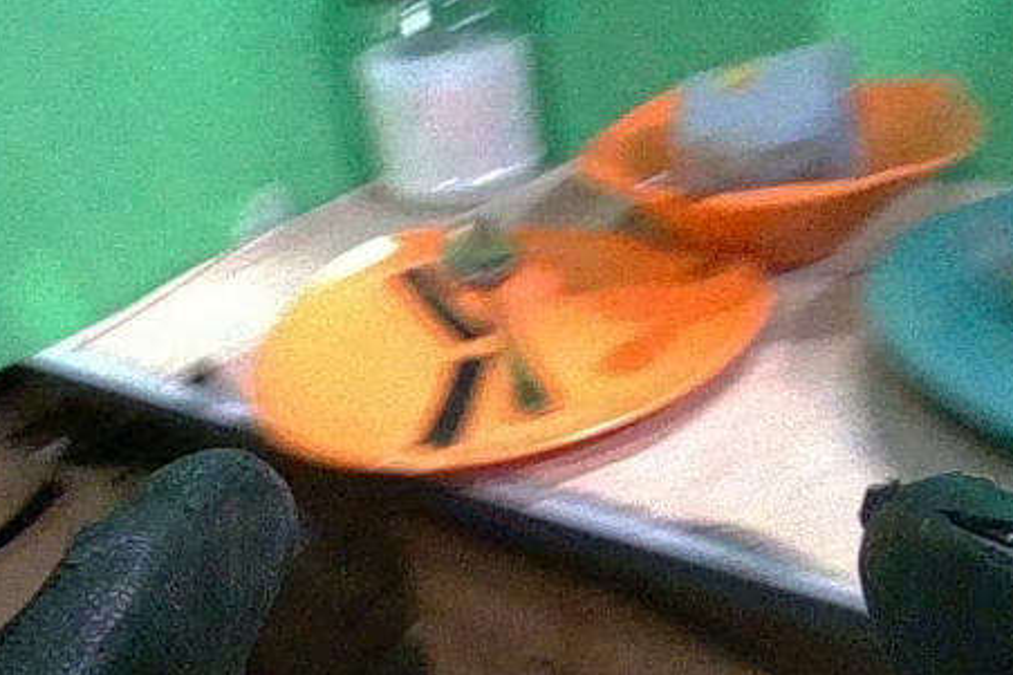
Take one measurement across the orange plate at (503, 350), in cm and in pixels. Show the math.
True size: about 19.9 cm
Opposite edges: (258, 350), (742, 350)
Size in pixels = 742 - 258 = 484 px
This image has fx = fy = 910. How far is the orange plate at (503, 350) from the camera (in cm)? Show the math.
Depth = focal length * true size / size in pixels = 910 * 19.9 / 484 = 37.4 cm
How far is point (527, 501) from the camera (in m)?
0.302
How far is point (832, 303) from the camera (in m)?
0.377
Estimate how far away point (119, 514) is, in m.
0.080
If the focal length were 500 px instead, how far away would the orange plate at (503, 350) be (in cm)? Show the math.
Depth = focal length * true size / size in pixels = 500 * 19.9 / 484 = 20.6 cm
